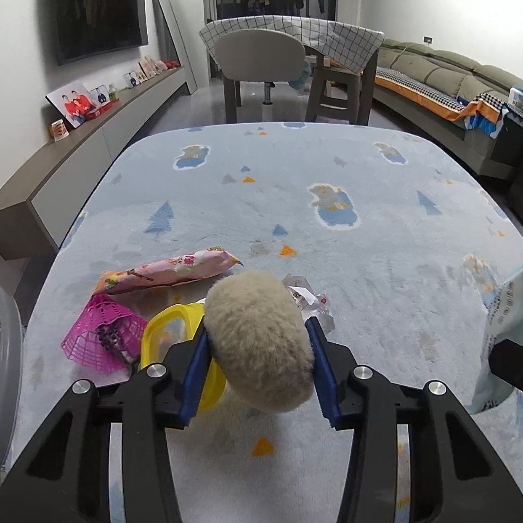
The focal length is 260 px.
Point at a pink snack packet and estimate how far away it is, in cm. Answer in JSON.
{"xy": [211, 261], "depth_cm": 20.3}
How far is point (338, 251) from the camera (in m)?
0.246
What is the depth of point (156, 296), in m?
0.213
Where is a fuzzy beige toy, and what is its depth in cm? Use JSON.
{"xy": [256, 330], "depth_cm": 9.1}
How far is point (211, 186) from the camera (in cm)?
32.4
